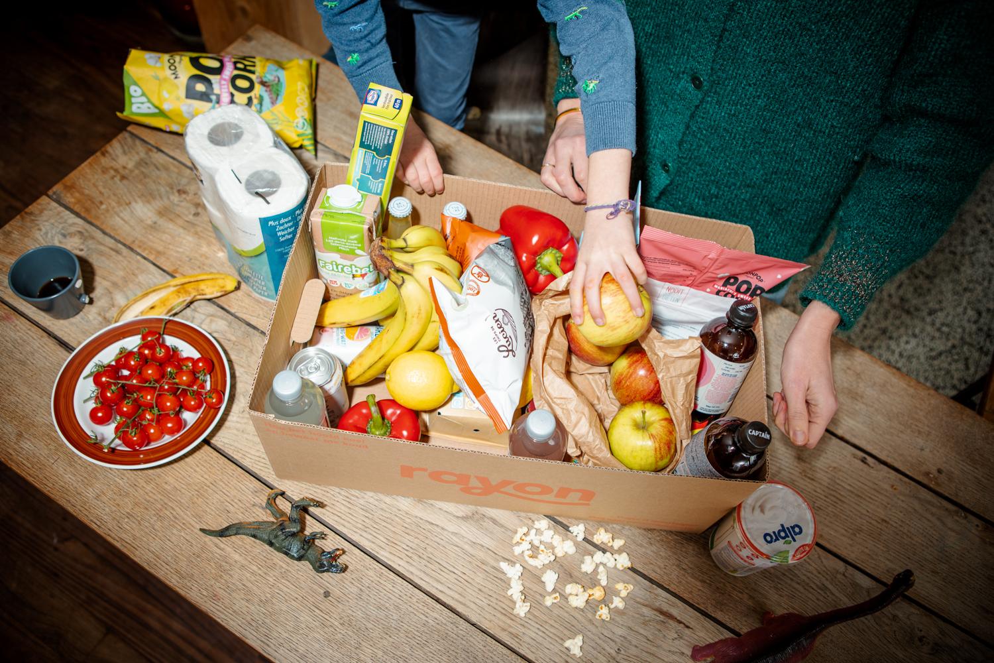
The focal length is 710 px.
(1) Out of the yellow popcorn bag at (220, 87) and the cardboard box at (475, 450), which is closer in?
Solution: The cardboard box
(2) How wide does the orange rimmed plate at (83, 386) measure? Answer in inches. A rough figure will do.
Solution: 8 in
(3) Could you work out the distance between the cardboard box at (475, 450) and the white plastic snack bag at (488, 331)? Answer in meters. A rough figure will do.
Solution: 0.13 m
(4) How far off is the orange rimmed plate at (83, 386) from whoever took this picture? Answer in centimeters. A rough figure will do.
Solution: 83 cm
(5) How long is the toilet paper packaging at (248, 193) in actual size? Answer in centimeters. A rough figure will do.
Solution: 23 cm
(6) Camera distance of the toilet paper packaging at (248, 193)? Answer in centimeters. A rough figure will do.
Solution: 81 cm
